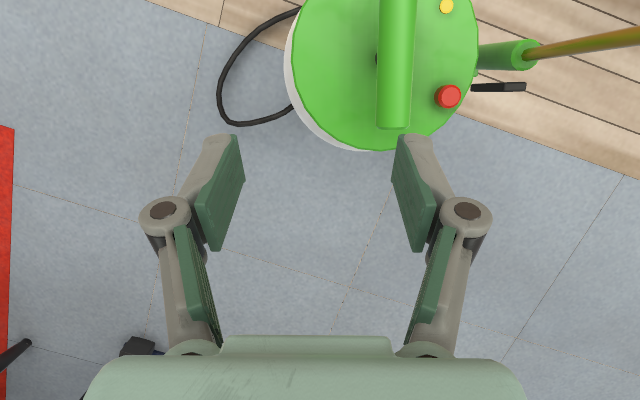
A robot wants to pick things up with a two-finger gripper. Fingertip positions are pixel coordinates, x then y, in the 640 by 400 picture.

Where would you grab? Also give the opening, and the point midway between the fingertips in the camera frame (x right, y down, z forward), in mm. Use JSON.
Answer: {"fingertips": [[440, 121], [448, 70]], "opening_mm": 40, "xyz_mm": [101, -84, 264]}

